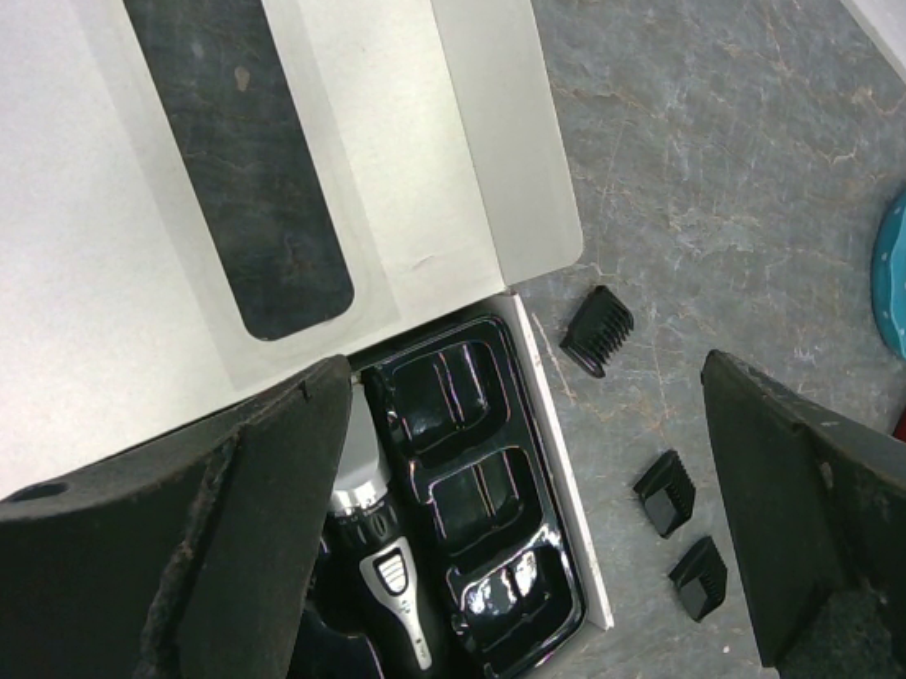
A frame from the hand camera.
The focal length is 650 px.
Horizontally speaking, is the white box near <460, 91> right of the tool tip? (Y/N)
N
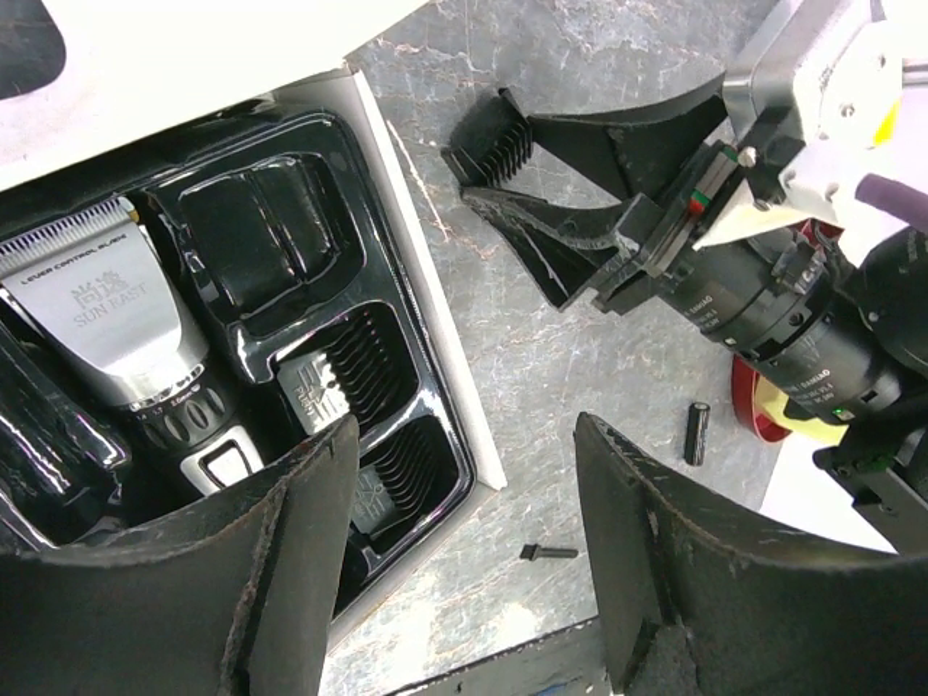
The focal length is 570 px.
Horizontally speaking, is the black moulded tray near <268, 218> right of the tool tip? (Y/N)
N
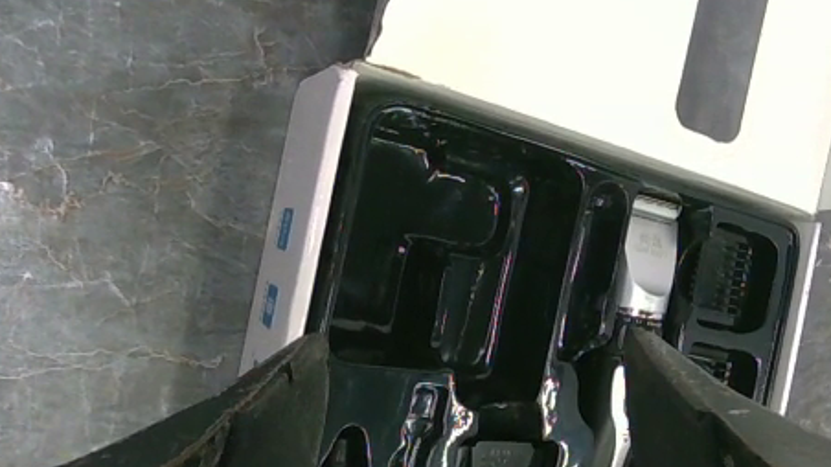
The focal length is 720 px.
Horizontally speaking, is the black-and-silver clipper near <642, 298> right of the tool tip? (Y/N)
Y
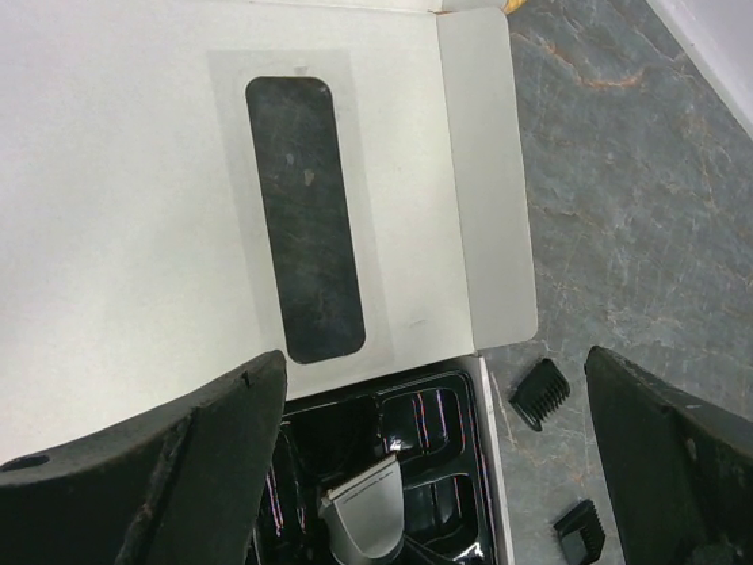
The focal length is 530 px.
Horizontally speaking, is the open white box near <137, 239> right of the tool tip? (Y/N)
N
